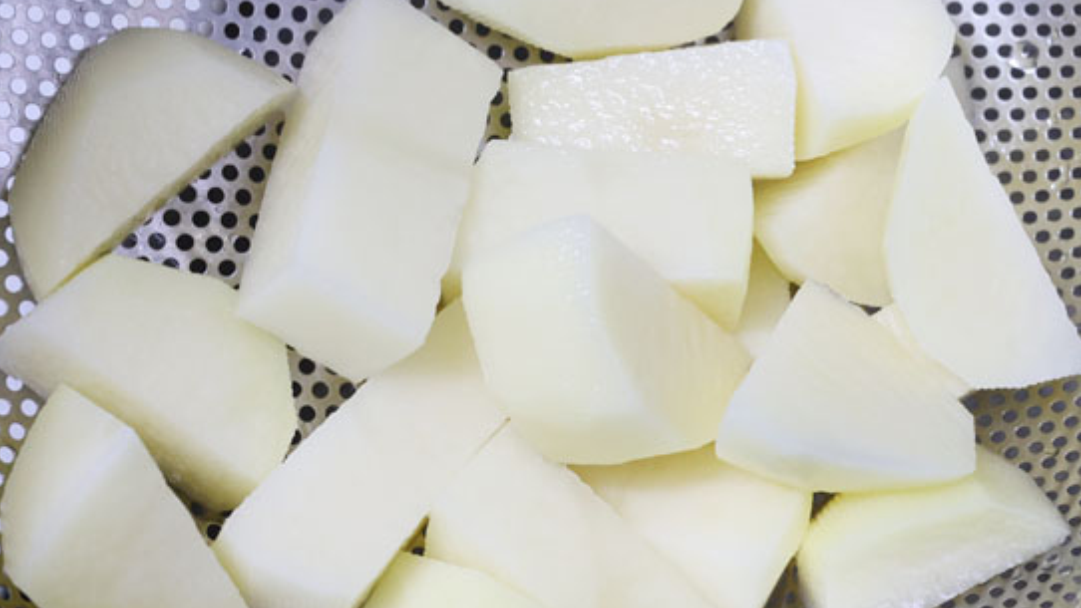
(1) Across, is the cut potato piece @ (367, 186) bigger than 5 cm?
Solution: no
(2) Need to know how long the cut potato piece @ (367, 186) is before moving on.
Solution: ~5.1 cm
